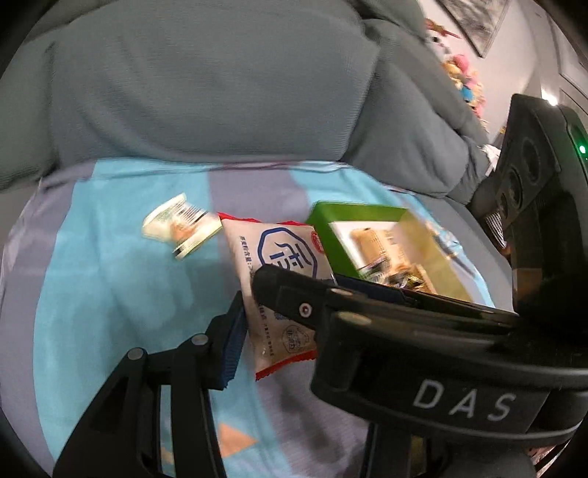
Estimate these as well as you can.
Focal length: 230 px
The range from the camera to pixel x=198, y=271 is nine inches.
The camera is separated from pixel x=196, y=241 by nine inches.
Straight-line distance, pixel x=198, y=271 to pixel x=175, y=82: eleven inches.
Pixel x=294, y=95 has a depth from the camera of thirteen inches.
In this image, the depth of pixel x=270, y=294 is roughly three inches.
